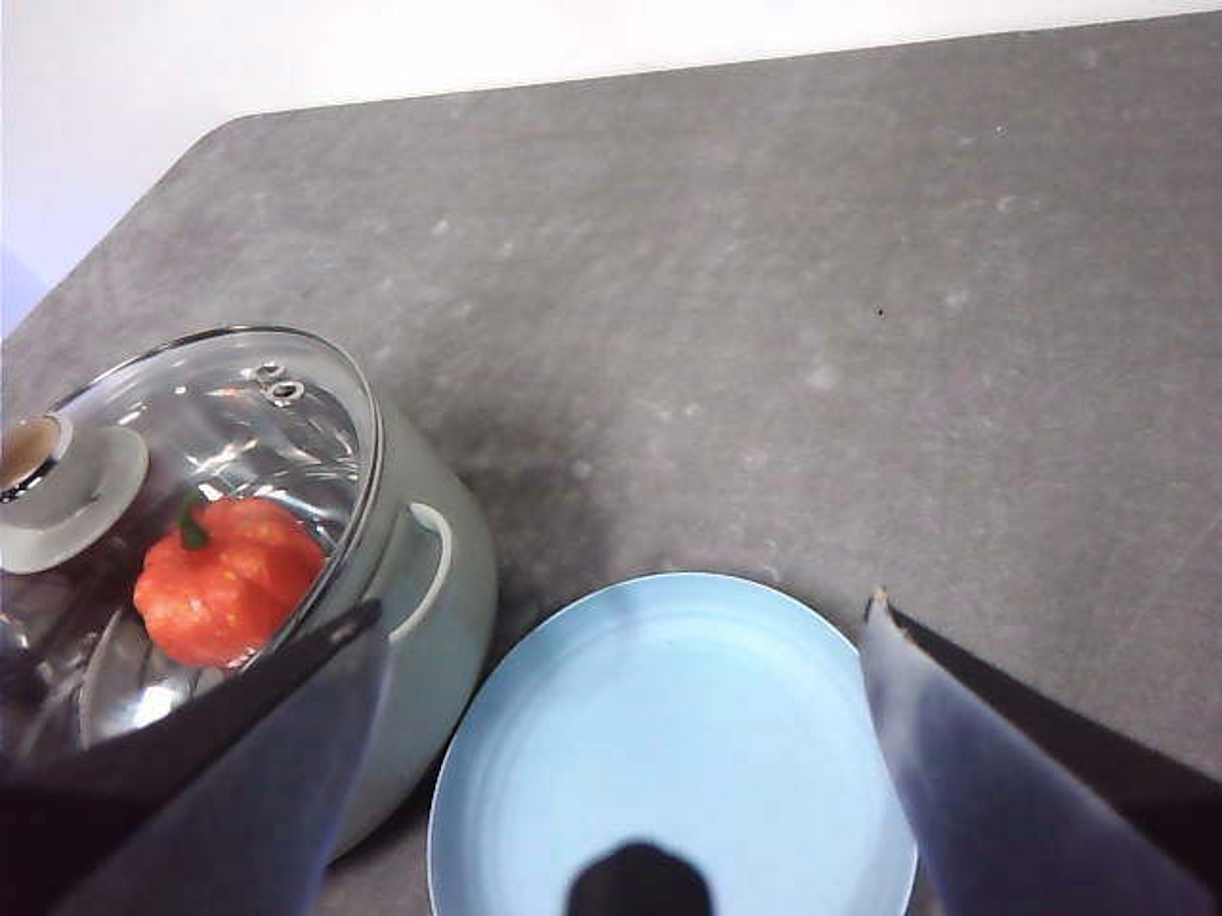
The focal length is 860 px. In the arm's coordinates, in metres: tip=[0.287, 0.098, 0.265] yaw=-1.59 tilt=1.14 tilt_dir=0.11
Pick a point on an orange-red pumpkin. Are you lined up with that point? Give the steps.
Orange-red pumpkin: at (226, 575)
Where the gripper would land if lowered vertically: below the image
Offset right in the image ≈ -0.227 m
Offset up in the image ≈ 0.154 m
Image right, in the arm's axes = (cos(yaw), sin(yaw)) = (cos(-1.59), sin(-1.59)) = (-0.019, -1.000)
Image up, in the arm's axes = (-sin(yaw), cos(yaw)) = (1.000, -0.019)
Move = offset right · image right + offset up · image up = -0.227 · (-0.019, -1.000) + 0.154 · (1.000, -0.019) = (0.158, 0.224) m
Target = tip + move = (0.287, 0.098) + (0.158, 0.224) = (0.445, 0.322) m
Distance to move = √(0.158² + 0.224²) = 0.274 m
Lined up (within 0.02 m)? 0.274 ≥ 0.02, so no
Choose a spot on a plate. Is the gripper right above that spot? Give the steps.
Plate: at (669, 747)
Where the gripper would land if lowered vertically: below the image
Offset right in the image ≈ -0.044 m
Offset up in the image ≈ 0.093 m
Image right, in the arm's axes = (cos(yaw), sin(yaw)) = (cos(-1.59), sin(-1.59)) = (-0.019, -1.000)
Image up, in the arm's axes = (-sin(yaw), cos(yaw)) = (1.000, -0.019)
Move = offset right · image right + offset up · image up = -0.044 · (-0.019, -1.000) + 0.093 · (1.000, -0.019) = (0.094, 0.042) m
Target = tip + move = (0.287, 0.098) + (0.094, 0.042) = (0.381, 0.140) m
Distance to move = √(0.094² + 0.042²) = 0.103 m
Lined up (within 0.02 m)? 0.103 ≥ 0.02, so no
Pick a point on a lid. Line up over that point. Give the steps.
Lid: at (251, 439)
Where the gripper would land if lowered vertically: below the image
Offset right in the image ≈ -0.245 m
Offset up in the image ≈ 0.242 m
Image right, in the arm's axes = (cos(yaw), sin(yaw)) = (cos(-1.59), sin(-1.59)) = (-0.019, -1.000)
Image up, in the arm's axes = (-sin(yaw), cos(yaw)) = (1.000, -0.019)
Move = offset right · image right + offset up · image up = -0.245 · (-0.019, -1.000) + 0.242 · (1.000, -0.019) = (0.247, 0.240) m
Target = tip + move = (0.287, 0.098) + (0.247, 0.240) = (0.534, 0.338) m
Distance to move = √(0.247² + 0.240²) = 0.344 m
Already lined up (within 0.02 m)? 0.344 ≥ 0.02, so no
